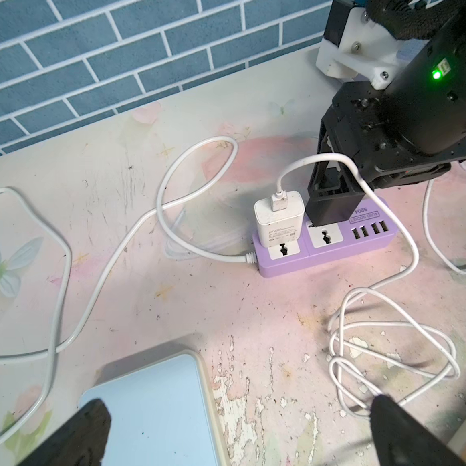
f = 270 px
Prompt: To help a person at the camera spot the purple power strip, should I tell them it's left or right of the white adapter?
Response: right

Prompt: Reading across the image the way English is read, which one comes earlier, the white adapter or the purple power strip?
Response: the white adapter

